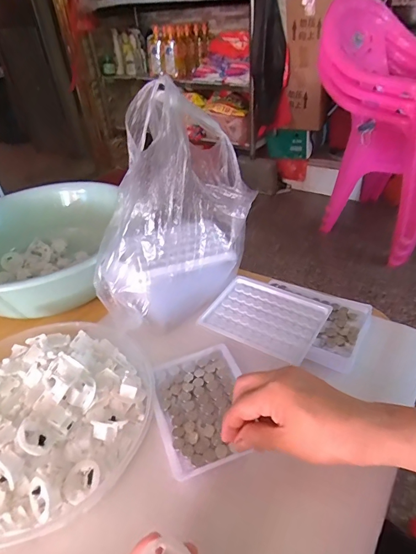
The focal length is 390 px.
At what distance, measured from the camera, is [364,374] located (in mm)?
448

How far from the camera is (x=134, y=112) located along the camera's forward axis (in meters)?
0.433

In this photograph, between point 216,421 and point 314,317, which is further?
point 314,317

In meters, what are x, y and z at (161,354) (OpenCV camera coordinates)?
(-0.057, 0.095, 0.470)

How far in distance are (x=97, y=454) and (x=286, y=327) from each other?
23.0 centimetres

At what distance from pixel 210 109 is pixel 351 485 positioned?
2343mm

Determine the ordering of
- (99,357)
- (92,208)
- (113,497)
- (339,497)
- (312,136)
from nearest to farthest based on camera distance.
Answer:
(339,497) → (113,497) → (99,357) → (92,208) → (312,136)

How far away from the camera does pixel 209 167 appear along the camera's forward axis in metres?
0.476

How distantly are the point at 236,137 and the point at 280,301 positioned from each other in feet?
6.806

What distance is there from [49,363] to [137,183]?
0.210 m

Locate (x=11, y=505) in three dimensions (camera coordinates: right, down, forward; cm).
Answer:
(-16.0, 18.7, 31.6)

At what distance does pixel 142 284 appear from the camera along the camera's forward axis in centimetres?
43.3

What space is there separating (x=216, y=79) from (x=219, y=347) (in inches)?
88.94

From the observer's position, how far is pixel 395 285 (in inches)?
63.11

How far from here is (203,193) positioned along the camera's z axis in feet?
1.358

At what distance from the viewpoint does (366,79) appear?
5.045 ft

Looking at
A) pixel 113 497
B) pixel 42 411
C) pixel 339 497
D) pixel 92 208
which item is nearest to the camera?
pixel 339 497

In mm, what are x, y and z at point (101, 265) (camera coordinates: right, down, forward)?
(-127, -14, 463)

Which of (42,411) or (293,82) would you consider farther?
(293,82)

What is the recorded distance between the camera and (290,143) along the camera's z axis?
93.53 inches

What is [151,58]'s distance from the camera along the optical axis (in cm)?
255.0

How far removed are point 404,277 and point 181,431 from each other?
5.060 feet

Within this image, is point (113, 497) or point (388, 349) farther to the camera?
point (388, 349)
